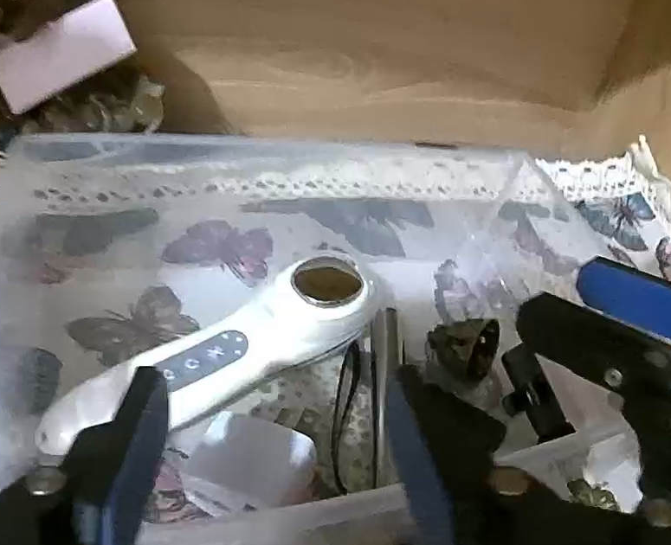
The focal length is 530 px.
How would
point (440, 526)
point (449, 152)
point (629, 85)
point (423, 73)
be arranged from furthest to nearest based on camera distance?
point (629, 85) → point (423, 73) → point (449, 152) → point (440, 526)

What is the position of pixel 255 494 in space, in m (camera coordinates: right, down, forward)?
(-0.022, 0.066, 0.147)

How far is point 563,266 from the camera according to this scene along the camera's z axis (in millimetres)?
255

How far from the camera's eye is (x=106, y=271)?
24.0 cm

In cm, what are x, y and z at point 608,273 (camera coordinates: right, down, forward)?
(9.9, 0.2, 17.5)

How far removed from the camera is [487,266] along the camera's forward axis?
31.3 cm

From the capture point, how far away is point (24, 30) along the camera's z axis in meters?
0.20

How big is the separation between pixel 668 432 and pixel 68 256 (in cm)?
25.1

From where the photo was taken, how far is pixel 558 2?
0.38 meters

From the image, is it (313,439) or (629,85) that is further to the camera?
(629,85)

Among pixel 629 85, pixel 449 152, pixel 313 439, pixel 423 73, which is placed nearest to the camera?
pixel 313 439

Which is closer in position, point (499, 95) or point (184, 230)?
point (184, 230)

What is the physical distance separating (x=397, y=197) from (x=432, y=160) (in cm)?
8.4

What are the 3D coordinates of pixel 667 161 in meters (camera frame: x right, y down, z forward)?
(0.299, -0.093, 0.401)

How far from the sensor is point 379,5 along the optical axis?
0.34 m

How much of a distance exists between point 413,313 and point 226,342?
0.366ft

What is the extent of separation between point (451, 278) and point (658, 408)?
0.20 m

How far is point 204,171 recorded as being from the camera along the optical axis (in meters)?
0.28

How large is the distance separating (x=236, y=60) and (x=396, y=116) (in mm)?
142

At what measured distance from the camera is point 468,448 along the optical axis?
0.09 meters

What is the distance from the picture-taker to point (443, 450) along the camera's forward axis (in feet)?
0.29

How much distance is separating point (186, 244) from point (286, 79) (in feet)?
0.52

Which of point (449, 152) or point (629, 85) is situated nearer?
point (449, 152)
